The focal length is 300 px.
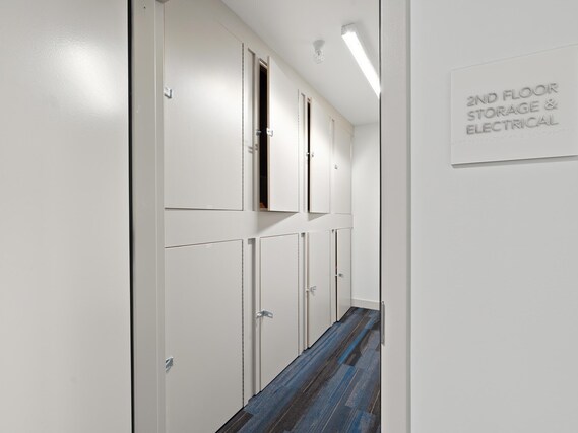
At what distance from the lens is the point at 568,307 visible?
1.61 ft

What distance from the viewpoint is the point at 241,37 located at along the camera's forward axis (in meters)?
1.75

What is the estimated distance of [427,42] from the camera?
1.95 feet

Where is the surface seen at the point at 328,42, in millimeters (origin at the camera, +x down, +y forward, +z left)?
(-1185, 2016, -265)

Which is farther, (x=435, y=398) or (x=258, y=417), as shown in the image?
(x=258, y=417)

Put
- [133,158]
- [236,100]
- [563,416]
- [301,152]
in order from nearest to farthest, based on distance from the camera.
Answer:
[563,416]
[133,158]
[236,100]
[301,152]

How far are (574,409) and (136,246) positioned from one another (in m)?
1.08

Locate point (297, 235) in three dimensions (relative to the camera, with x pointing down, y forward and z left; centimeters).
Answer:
(16, 244, -6)

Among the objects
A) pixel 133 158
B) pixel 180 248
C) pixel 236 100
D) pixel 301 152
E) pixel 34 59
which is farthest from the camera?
pixel 301 152

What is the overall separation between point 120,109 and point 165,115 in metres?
0.34

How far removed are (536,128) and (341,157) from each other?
123 inches

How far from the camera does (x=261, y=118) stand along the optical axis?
1.96 metres

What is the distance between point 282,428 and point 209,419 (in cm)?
43

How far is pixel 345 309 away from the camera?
3695mm

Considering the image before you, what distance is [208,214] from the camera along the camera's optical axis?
4.89 feet

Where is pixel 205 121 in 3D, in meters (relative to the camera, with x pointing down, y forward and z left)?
(-0.48, 1.46, 0.42)

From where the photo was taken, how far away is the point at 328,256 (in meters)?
3.11

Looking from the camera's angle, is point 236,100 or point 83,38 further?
point 236,100

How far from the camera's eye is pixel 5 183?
1.99ft

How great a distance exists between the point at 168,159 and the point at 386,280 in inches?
39.8

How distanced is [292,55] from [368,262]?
2743 mm

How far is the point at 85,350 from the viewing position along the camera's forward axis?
78 cm

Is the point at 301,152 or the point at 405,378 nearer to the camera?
the point at 405,378
